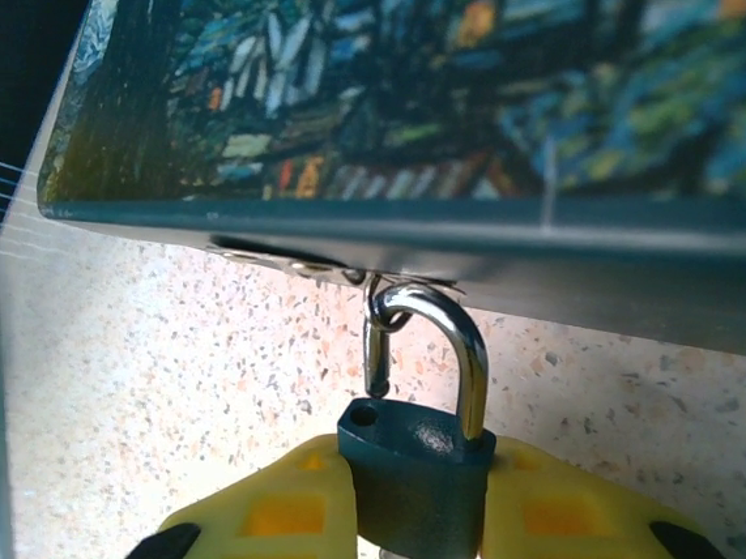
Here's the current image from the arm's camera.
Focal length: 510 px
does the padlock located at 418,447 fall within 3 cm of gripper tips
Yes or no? Yes.
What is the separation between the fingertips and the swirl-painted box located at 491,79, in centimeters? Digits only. 7.4
